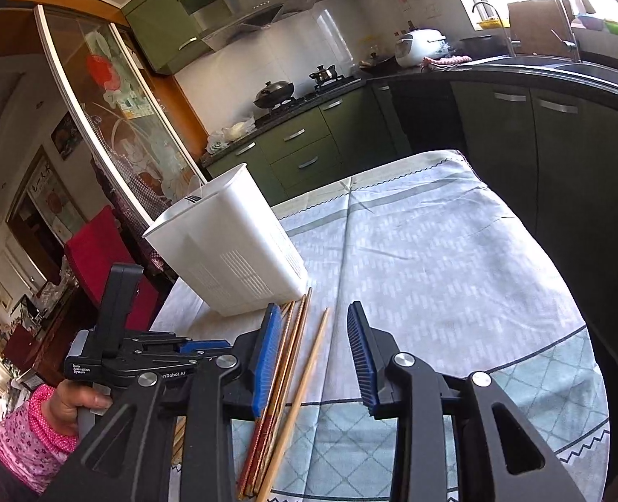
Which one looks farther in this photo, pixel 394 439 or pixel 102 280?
pixel 102 280

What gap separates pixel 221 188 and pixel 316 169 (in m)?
1.659

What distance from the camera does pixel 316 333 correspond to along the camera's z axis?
257mm

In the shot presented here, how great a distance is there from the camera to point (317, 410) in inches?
7.48

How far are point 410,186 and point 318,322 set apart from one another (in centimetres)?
25.3

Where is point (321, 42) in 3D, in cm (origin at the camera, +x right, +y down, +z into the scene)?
(10.7, -174.8, 169.7)

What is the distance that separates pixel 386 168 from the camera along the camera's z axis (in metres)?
0.461

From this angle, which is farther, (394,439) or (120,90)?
(120,90)

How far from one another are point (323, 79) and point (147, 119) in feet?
4.133

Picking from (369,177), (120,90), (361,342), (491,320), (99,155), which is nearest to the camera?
(361,342)

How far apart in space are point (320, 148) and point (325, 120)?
0.654 feet

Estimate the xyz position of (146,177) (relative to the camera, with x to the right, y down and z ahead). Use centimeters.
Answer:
(-74.6, -33.4, 100.9)

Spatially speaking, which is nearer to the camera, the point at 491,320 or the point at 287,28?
the point at 491,320

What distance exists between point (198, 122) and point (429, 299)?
230.6 cm

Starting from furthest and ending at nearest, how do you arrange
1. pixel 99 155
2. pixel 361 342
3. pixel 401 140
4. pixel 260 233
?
pixel 401 140 → pixel 99 155 → pixel 260 233 → pixel 361 342

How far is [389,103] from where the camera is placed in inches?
54.64

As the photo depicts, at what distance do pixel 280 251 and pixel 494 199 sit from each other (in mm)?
267

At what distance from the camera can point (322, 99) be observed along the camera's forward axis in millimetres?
1521

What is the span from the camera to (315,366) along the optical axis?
0.739 ft

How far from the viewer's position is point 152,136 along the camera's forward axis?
3.819 feet

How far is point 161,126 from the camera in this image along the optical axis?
1.321m

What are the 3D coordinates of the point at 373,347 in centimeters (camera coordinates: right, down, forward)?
(2.3, 3.4, 8.7)

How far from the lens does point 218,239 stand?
0.250m
